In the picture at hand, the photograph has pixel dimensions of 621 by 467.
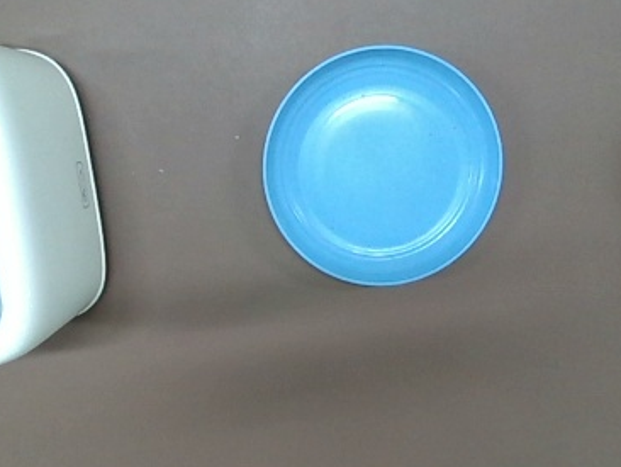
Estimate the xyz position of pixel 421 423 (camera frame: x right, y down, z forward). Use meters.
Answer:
(0.103, 0.177, 0.612)

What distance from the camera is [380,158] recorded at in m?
0.565

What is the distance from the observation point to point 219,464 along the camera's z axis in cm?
61.7

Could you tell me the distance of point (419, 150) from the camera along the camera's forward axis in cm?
56.3

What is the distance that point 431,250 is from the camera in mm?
571

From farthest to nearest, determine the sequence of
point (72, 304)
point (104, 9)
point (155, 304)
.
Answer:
point (155, 304)
point (104, 9)
point (72, 304)

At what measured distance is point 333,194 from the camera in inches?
22.38

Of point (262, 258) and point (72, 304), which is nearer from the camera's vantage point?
point (72, 304)

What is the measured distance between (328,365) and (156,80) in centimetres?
29.4

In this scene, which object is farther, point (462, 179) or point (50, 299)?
point (462, 179)

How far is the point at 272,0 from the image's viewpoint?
548 millimetres

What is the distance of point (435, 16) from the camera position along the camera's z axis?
0.552 meters

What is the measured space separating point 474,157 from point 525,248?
97mm

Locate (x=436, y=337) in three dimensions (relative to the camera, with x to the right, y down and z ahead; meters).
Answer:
(0.114, 0.094, 0.598)

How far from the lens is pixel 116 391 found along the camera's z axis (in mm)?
603

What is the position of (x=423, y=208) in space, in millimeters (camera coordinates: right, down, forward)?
(96, -22, 571)

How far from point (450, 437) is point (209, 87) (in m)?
0.386

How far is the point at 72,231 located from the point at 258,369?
213 millimetres

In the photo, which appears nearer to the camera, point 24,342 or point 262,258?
point 24,342

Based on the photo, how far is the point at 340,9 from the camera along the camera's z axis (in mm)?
550

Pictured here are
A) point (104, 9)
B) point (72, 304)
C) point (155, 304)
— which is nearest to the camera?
point (72, 304)

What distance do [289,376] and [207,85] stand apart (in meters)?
0.269
